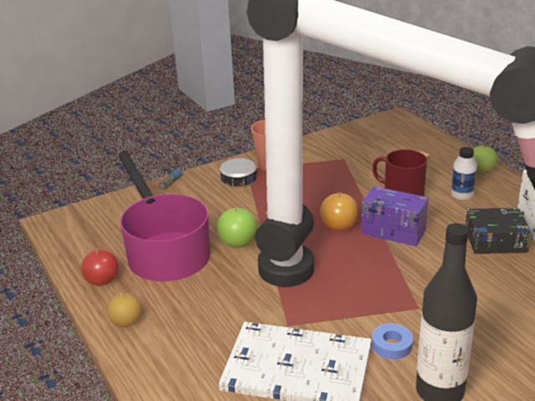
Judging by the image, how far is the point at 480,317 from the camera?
1347mm

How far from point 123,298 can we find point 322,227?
46.6 centimetres

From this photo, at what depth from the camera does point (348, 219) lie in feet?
5.094

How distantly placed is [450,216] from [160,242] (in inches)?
24.47

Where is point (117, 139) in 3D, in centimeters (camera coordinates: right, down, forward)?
(-69.5, -28.5, 356.1)

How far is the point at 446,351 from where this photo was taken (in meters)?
1.115

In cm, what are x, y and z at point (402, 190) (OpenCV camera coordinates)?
(28.9, -2.1, 164.3)

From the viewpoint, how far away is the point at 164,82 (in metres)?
4.119

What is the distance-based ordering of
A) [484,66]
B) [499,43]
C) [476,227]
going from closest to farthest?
[484,66] → [476,227] → [499,43]

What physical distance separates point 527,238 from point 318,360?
1.688ft

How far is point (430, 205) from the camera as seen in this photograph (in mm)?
1665

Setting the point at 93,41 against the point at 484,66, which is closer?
the point at 484,66

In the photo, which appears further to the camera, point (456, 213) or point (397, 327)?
point (456, 213)

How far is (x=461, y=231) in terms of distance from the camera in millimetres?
1043

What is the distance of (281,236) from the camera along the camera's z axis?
4.540 ft

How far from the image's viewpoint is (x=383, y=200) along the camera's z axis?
1537mm

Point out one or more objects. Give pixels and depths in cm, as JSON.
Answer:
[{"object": "pot", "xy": [164, 225], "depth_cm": 159.5}]

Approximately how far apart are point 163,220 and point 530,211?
74.0cm
